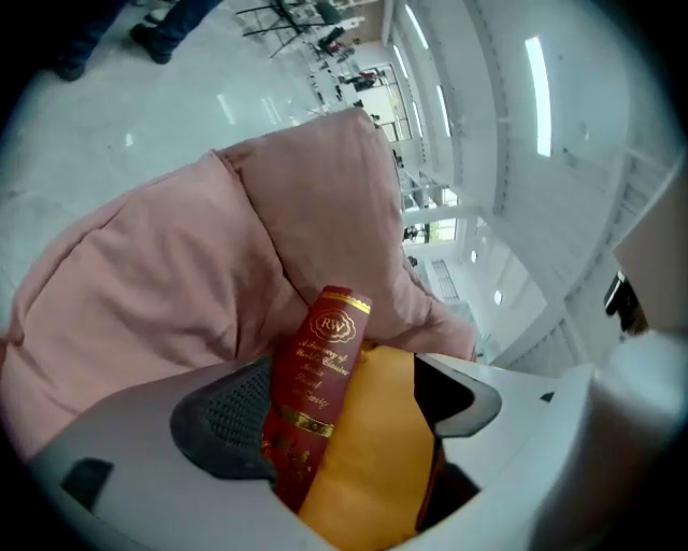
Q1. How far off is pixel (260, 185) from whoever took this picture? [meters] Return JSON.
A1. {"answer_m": 0.122}

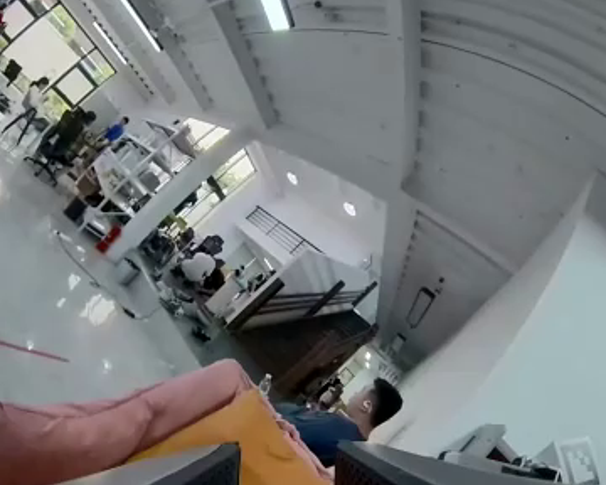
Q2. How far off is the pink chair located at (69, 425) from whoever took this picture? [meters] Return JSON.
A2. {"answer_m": 0.311}

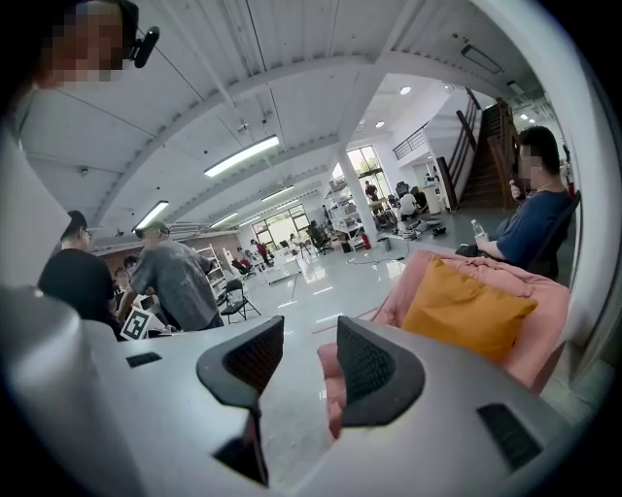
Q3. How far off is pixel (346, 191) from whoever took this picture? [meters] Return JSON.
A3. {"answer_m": 3.940}

